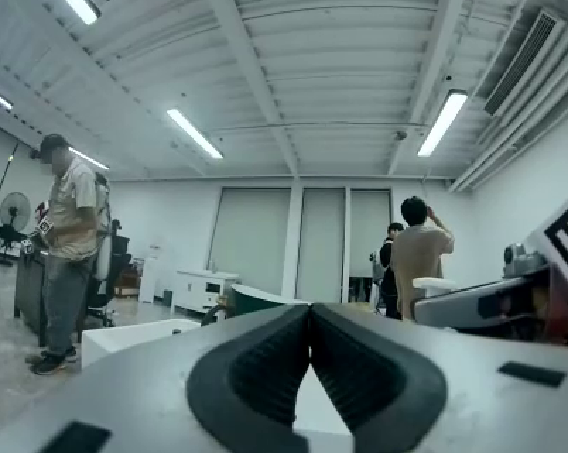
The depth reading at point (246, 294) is 10.3 ft.
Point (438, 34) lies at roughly 3.3 ft from the camera.
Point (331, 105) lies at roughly 7.4 ft from the camera.
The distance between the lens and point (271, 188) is 13.8 ft.
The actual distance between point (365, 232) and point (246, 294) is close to 7.4 ft.
